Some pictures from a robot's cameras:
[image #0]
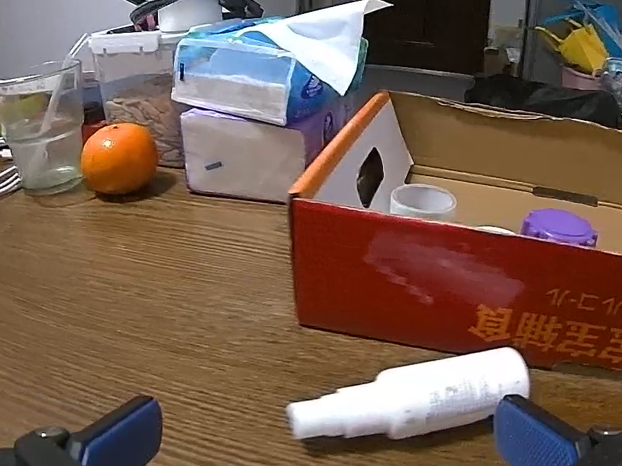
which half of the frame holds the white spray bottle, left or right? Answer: right
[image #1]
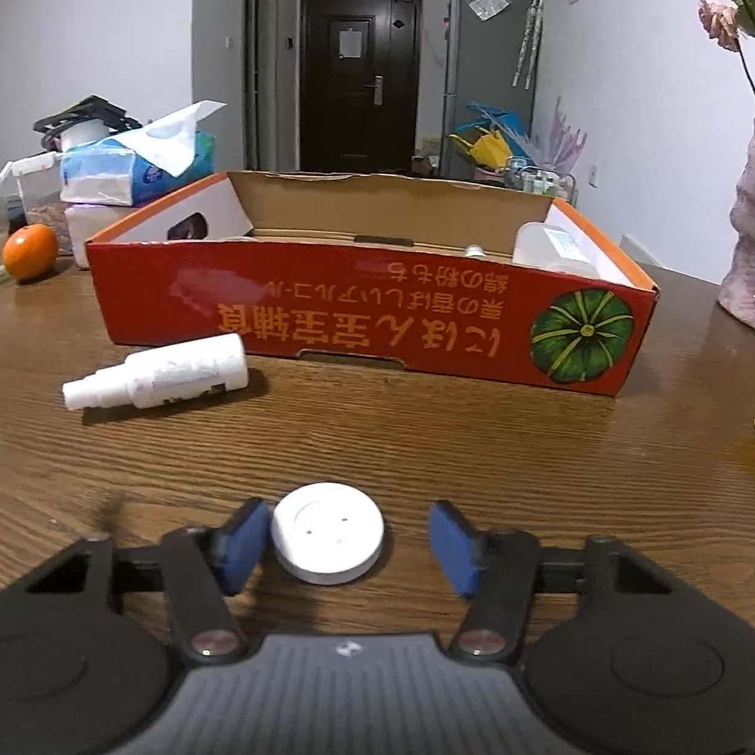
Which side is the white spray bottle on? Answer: left
